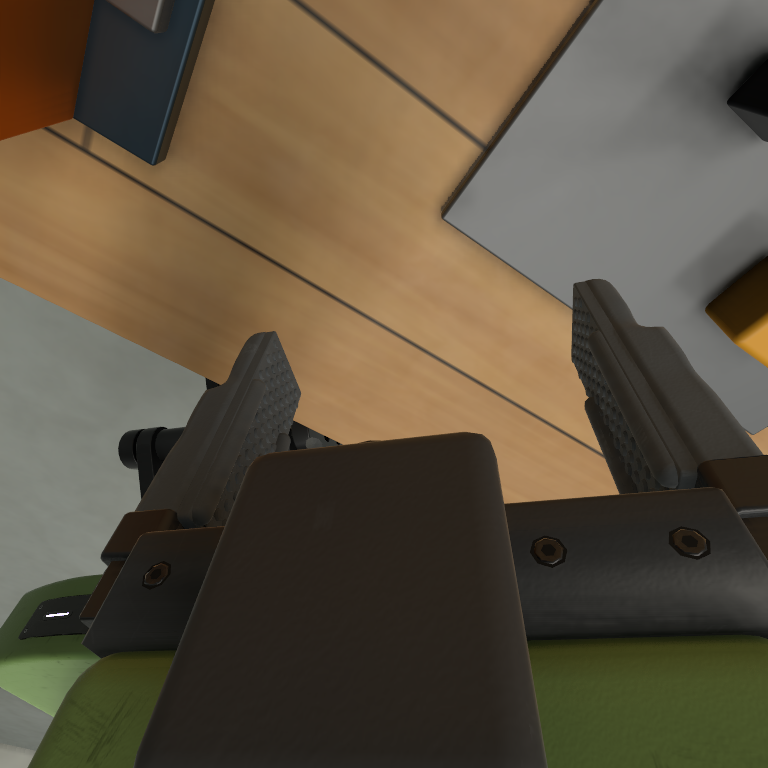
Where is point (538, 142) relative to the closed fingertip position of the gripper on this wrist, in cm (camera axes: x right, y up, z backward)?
(6.3, 10.5, -7.3)

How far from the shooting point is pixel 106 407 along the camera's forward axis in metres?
1.476

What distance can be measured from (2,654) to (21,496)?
1.733 meters

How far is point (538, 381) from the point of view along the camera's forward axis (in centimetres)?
33.0

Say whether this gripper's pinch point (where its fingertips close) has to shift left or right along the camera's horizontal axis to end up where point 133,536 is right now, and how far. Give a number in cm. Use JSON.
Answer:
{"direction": "left", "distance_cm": 6.4}

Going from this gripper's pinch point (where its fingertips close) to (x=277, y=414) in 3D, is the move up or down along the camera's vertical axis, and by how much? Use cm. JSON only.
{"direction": "down", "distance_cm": 2.3}

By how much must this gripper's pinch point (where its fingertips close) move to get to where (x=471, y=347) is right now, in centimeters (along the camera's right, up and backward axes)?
(4.6, 1.1, -16.0)

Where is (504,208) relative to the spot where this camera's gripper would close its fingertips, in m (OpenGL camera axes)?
(0.051, 0.080, -0.094)

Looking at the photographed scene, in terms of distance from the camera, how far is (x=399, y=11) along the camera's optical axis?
0.686 ft

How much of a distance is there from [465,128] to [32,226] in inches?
10.28

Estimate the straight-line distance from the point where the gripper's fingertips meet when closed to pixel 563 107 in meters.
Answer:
0.151

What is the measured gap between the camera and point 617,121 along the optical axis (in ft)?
0.730

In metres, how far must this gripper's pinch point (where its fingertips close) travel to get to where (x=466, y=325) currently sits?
0.157

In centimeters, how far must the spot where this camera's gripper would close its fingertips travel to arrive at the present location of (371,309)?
15.2

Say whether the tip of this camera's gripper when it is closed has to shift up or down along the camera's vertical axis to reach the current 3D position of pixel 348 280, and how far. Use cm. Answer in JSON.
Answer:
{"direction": "up", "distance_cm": 5.1}

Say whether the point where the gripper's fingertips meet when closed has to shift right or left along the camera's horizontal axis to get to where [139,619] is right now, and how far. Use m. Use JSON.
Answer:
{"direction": "left", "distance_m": 0.050}

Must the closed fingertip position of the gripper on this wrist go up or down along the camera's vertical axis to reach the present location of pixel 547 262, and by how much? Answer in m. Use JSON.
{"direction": "up", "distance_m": 0.056}

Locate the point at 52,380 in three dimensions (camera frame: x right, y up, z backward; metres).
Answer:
(-1.004, 0.011, -1.420)

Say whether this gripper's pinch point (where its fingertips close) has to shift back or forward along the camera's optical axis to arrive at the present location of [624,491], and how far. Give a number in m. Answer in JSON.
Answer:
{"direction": "back", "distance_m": 0.049}

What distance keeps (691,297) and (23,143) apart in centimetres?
38.5
